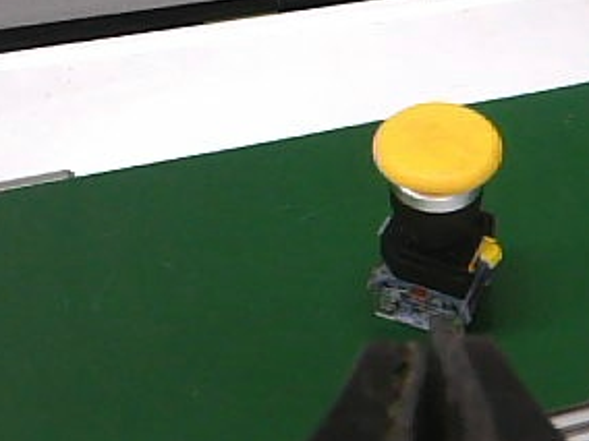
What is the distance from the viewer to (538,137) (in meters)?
0.398

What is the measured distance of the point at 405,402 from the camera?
0.102 metres

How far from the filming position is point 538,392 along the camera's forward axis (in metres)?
0.317

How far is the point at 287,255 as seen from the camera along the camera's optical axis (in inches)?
14.49

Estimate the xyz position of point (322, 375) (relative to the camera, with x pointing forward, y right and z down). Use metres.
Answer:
(0.330, 0.009, 0.050)

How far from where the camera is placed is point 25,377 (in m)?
0.343

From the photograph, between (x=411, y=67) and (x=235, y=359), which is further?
(x=411, y=67)

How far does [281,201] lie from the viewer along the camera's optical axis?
38.6 centimetres

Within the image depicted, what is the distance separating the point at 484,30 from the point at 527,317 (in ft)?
0.866

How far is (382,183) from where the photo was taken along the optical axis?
15.28 inches

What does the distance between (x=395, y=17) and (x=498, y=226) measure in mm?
238

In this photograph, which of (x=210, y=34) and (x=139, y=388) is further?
(x=210, y=34)

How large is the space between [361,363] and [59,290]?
0.268 meters

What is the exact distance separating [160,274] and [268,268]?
0.124ft

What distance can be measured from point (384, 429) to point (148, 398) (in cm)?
24.5

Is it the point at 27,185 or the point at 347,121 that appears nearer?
the point at 27,185

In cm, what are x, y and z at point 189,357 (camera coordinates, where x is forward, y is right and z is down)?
(34.2, -3.4, 4.4)

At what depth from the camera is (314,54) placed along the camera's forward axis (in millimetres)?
555

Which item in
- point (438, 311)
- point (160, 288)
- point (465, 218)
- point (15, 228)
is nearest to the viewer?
point (465, 218)

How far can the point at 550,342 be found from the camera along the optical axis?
33.0 cm

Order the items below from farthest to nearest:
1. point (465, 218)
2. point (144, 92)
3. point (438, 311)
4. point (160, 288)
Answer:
1. point (144, 92)
2. point (160, 288)
3. point (438, 311)
4. point (465, 218)

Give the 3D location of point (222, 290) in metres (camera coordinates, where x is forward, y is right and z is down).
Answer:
(0.360, -0.024, 0.024)

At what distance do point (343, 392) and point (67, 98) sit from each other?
1.519ft
